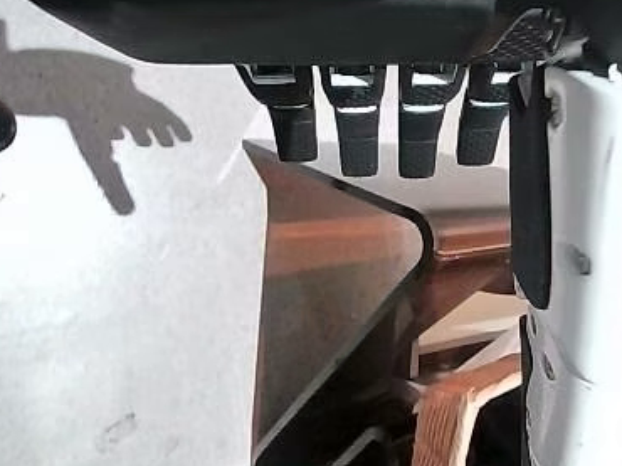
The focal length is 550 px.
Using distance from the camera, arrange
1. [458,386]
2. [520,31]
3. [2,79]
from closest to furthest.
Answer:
[520,31] → [458,386] → [2,79]

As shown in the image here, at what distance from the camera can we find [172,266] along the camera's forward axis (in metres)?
0.559

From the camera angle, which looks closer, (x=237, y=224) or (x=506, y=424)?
(x=506, y=424)

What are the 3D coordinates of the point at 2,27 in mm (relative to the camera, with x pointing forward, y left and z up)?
(491, 254, 172)

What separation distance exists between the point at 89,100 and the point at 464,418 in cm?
41.7

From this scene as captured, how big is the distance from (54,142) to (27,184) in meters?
0.042

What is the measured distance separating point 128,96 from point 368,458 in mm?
382

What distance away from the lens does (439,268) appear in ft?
1.158

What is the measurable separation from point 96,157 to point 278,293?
222 mm

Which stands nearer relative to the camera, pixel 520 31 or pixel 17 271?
pixel 520 31

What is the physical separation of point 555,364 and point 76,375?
536 millimetres

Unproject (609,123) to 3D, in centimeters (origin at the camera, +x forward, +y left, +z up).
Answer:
(5.3, -3.2, 1.2)

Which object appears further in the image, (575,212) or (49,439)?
(49,439)

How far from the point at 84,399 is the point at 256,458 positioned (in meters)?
0.185

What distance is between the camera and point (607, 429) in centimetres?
7.4

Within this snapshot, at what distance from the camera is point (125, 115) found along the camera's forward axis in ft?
1.737

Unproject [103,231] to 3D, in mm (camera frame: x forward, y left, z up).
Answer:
(531, 185, 3)

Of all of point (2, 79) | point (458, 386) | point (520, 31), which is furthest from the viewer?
point (2, 79)

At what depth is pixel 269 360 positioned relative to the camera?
1.997 ft

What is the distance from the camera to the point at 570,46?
5.7 cm

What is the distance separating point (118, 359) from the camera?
549 millimetres

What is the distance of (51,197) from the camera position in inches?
20.23

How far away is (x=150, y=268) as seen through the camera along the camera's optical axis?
55.1cm
